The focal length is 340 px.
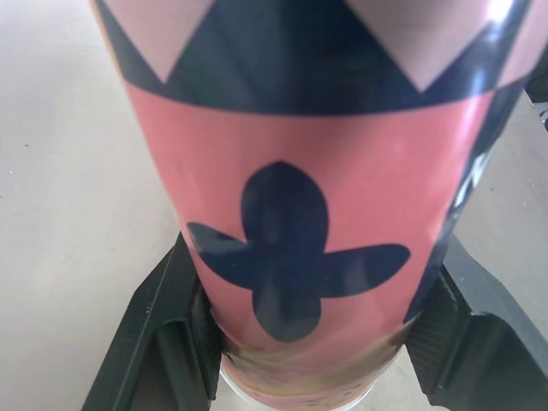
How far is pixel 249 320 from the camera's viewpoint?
5.9 centimetres

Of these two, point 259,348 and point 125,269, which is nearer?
point 259,348

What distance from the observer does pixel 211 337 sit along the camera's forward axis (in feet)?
0.222

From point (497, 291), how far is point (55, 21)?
237 millimetres

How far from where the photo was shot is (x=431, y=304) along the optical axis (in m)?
0.065

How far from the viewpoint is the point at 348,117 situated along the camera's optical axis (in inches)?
1.76

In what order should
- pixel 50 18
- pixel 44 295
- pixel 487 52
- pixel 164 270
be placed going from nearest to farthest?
pixel 487 52 < pixel 164 270 < pixel 44 295 < pixel 50 18

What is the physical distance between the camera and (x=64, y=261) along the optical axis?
0.127 m

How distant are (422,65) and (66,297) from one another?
0.435 ft

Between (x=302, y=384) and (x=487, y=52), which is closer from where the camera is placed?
(x=487, y=52)

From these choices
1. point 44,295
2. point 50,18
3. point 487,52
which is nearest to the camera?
point 487,52

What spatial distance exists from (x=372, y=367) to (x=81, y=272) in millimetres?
109

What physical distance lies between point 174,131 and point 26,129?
0.142 m

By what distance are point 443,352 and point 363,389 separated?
2.4 cm

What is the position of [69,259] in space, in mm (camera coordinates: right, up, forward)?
(-78, -21, 127)

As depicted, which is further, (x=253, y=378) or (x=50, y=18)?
(x=50, y=18)

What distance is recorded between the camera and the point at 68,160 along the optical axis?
14.7 cm

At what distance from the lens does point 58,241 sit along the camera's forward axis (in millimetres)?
130

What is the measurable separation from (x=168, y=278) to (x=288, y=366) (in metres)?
0.028

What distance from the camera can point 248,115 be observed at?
0.046m

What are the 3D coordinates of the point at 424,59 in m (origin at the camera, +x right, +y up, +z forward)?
(0.018, 0.018, 0.042)

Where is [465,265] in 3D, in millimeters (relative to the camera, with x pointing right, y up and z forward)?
(37, -12, 65)

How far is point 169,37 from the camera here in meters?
0.044
